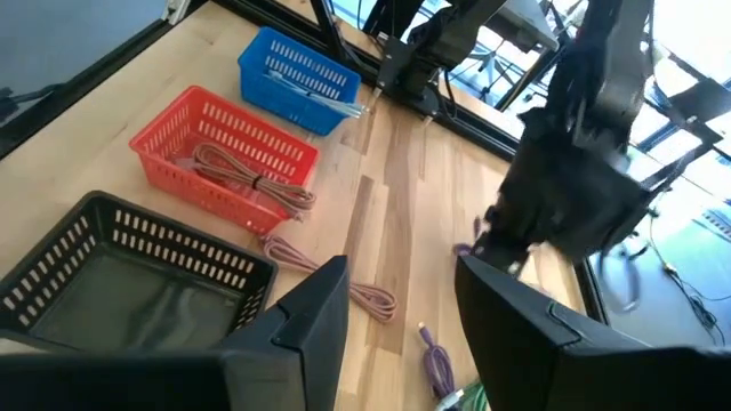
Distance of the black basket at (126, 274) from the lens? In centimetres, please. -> roughly 30.6 centimetres
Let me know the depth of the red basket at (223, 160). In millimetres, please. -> roughly 395 millimetres
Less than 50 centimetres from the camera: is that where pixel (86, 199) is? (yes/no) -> yes
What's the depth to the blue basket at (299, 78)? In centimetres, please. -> roughly 55.9 centimetres
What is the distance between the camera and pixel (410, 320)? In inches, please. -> roughly 16.4 inches
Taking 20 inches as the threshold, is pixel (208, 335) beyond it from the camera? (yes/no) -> no
